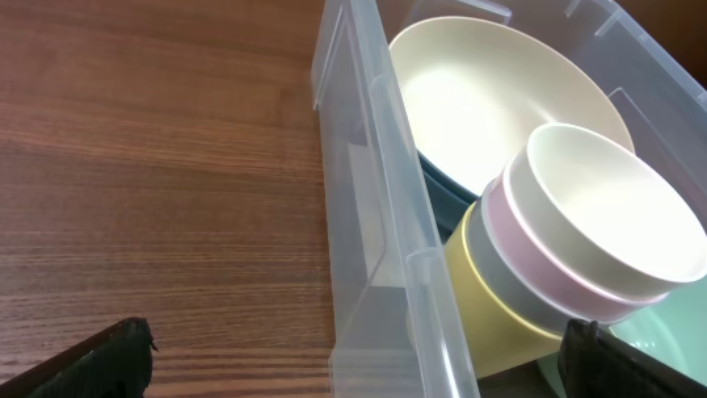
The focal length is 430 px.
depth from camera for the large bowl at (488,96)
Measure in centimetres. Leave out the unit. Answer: 37.4
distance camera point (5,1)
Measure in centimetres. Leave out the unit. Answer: 31.4
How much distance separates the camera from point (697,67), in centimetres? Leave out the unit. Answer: 84.5
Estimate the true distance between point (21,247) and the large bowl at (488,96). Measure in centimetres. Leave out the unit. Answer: 34.7
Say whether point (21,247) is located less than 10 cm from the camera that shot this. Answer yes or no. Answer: No
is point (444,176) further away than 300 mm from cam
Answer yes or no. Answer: No
